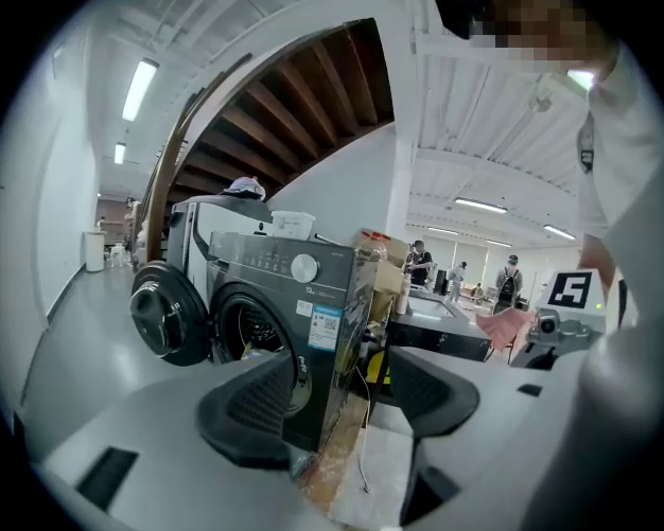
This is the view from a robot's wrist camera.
> Please tell me the depth of the point at (312, 316) as seen from the camera. [centimeters] Number only.
36.4
> camera to the point at (344, 307) distance pls
[centimeters] Number only.
34.6
> Say the depth of the black washing machine near (303, 334). [centimeters] Number only.
37.3
> quick q: the point at (242, 314) farther from cam than the point at (485, 224)?
No.
> What is the depth value of the point at (329, 210)? [centimeters] Number only.
193.2
> How far does the camera sit from the point at (254, 182)? [centimeters] Number only.
95.8
> Give me the depth of the point at (328, 354). [centimeters] Number only.
35.9
